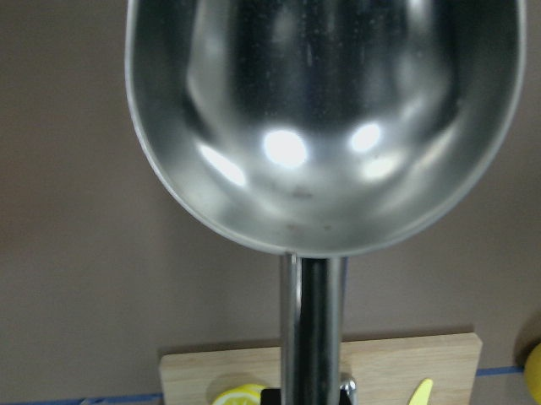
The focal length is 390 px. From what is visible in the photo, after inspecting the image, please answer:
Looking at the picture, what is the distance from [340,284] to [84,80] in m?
0.27

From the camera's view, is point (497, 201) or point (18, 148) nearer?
point (18, 148)

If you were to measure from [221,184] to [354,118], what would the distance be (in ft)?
0.17

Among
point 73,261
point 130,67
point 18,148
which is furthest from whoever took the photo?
point 73,261

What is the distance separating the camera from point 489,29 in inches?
4.85

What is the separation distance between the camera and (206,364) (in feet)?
1.27

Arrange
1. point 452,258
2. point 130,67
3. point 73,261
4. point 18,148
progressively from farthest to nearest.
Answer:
point 452,258 > point 73,261 > point 18,148 > point 130,67

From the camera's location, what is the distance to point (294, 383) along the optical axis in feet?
0.35

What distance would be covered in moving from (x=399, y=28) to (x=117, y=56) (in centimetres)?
22.7

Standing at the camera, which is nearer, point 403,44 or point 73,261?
point 403,44

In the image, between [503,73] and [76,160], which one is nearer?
[503,73]

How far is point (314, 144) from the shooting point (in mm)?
138

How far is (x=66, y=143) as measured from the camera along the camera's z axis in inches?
12.25

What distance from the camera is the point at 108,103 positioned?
0.30 meters

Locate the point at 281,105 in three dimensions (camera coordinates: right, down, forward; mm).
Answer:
(4, -34, 138)

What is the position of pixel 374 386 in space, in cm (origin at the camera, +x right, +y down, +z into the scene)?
(10.7, 19.5, 40.9)

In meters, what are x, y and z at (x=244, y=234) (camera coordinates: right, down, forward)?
(-0.008, 0.010, 0.113)

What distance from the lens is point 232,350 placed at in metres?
0.40

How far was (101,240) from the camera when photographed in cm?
34.6

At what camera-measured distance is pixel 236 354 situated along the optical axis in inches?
15.47

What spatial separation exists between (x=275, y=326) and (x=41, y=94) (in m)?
0.29

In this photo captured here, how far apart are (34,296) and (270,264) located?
223 mm

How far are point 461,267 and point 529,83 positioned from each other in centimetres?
17.4
